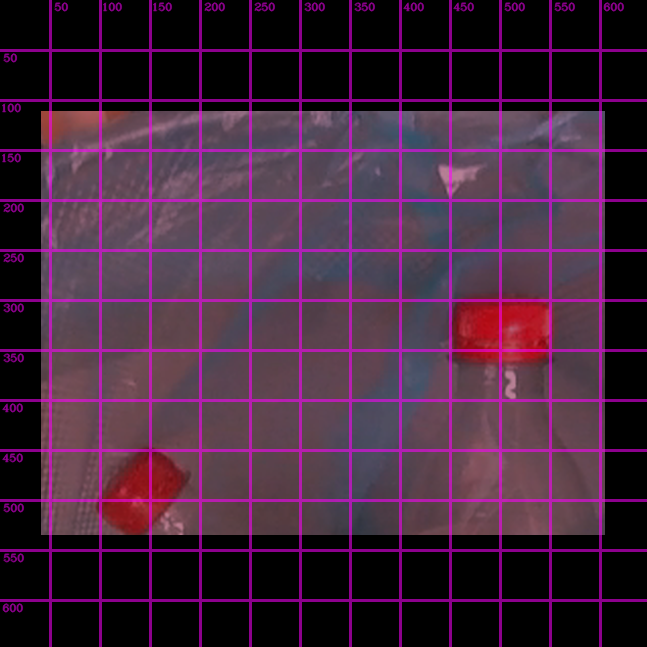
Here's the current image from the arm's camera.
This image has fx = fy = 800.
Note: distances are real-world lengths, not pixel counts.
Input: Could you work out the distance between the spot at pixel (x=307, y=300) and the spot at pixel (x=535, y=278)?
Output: 7.0 centimetres
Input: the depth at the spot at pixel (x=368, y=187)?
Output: 23.4 centimetres
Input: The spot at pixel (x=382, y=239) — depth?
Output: 24.2 centimetres
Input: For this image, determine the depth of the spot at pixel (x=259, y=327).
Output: 25.7 centimetres
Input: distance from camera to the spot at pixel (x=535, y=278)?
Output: 22.8 centimetres
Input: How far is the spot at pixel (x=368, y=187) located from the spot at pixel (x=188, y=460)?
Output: 11.6 centimetres
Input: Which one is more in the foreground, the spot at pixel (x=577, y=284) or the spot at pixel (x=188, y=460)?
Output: the spot at pixel (x=577, y=284)
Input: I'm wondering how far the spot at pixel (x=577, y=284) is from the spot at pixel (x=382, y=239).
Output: 5.8 centimetres
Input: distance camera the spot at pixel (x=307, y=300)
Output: 25.3 centimetres
